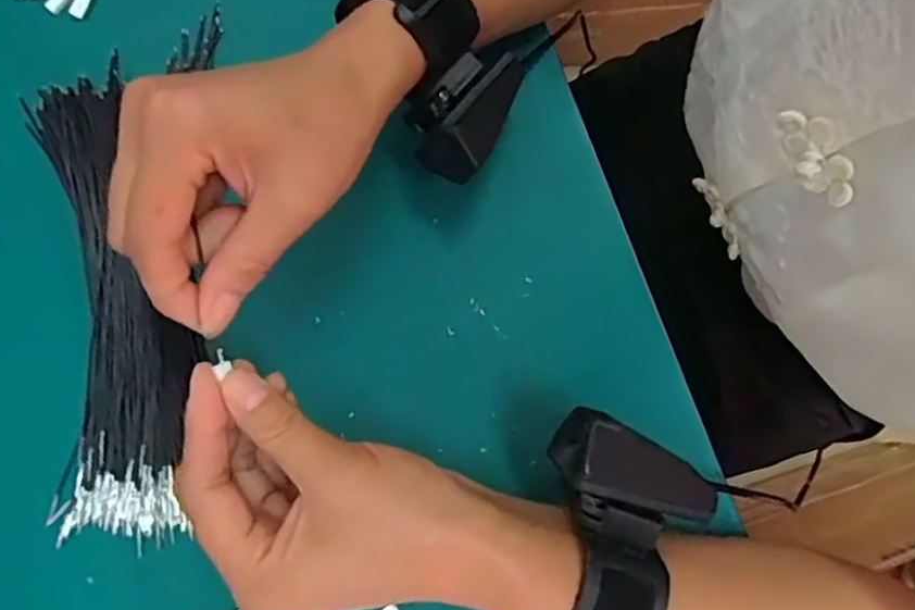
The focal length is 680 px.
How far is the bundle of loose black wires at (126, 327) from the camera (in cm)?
34.9
